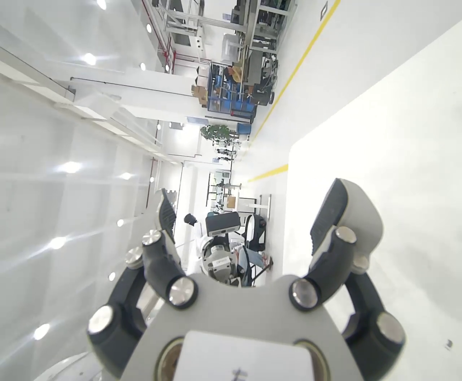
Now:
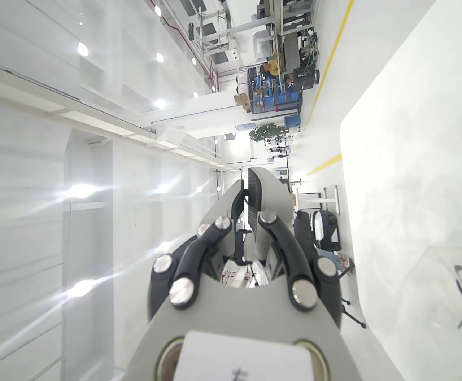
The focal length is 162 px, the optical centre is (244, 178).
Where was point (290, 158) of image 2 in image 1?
[234, 162]
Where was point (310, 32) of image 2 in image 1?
[273, 58]
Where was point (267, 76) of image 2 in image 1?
[229, 79]
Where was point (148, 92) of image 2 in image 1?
[73, 38]
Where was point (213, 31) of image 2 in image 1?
[180, 8]
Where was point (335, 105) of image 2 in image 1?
[281, 127]
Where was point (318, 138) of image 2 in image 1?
[263, 150]
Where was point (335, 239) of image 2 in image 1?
[262, 241]
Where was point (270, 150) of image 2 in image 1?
[218, 150]
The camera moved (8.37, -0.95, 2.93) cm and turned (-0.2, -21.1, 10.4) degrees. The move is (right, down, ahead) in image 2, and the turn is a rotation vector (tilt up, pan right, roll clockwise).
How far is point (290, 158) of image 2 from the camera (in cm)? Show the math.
Match in image 1: (234, 162)
Lens distortion: small
Corrected for the turn = (234, 162) rotated by (0.2, 21.1, -10.4) degrees = (292, 157)
Shift in x = 292 - 290 = 2 px, too small to triangulate
Depth ~ 673.0 cm
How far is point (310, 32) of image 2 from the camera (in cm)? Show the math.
Match in image 1: (273, 58)
Lens distortion: small
Corrected for the turn = (273, 58) rotated by (0.2, 21.1, -10.4) degrees = (315, 33)
Shift in x = 315 - 310 = 5 px, too small to triangulate
Depth ~ 315.1 cm
